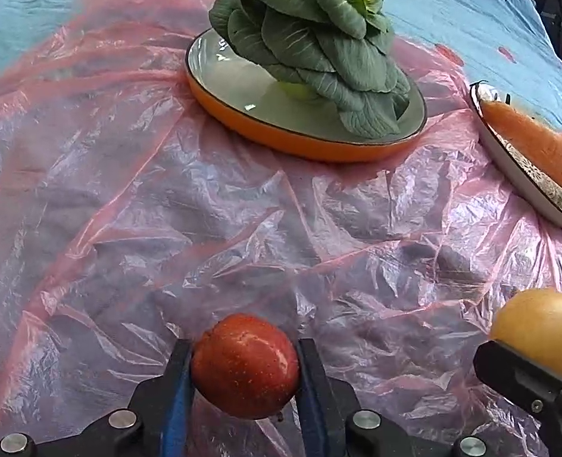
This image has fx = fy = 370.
Verify: the yellow fruit at (x=537, y=330) has smaller depth from the camera than the orange oval dish at (x=296, y=139). (yes/no)
Answer: yes
Has the pink plastic sheet at (x=121, y=224) got more than 110mm of space between it and the camera? (yes/no)
Answer: yes
Is the distance from the camera to the red pomegranate at (x=243, y=365) greater than the distance to the green leafy vegetable at (x=311, y=26)? (yes/no)
Answer: no
How far is the green leafy vegetable at (x=311, y=26) from the yellow fruit at (x=537, y=330)? (in mm)
Answer: Straight line: 187mm.
Guess how far the point at (x=448, y=448) is from the lens. (in mm)
Answer: Roughly 70mm from the viewpoint.
